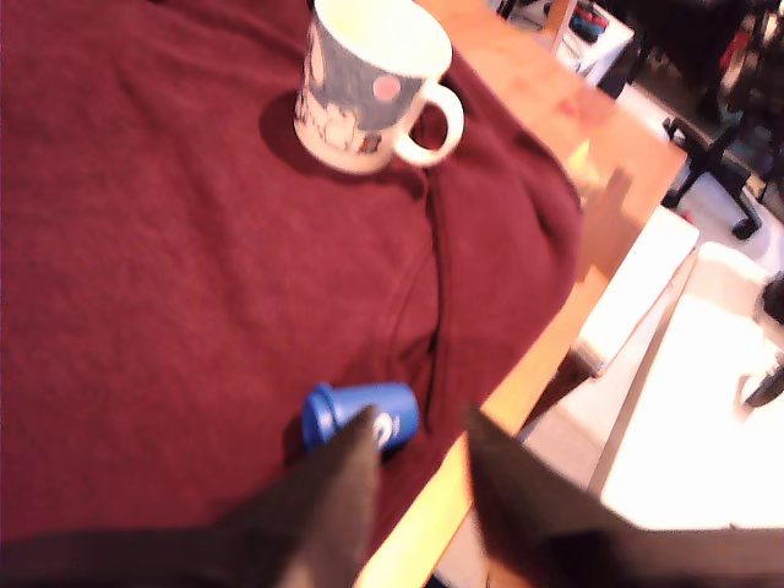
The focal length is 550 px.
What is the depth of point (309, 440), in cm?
22.6
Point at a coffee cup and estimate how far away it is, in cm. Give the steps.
Pixel: (368, 87)
Opposite edges: (300, 86), (440, 86)
Span in the image = 440 - 300 = 140 px
Real span ≈ 8.3 cm
Depth = focal length * real span / span in the image = 550 * 8.3 / 140 = 32.6 cm
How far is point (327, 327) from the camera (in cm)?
27.3
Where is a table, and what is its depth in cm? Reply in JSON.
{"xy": [147, 245], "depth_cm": 26.4}
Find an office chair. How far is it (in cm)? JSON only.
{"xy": [724, 159], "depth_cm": 233.2}
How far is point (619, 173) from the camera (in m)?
0.50
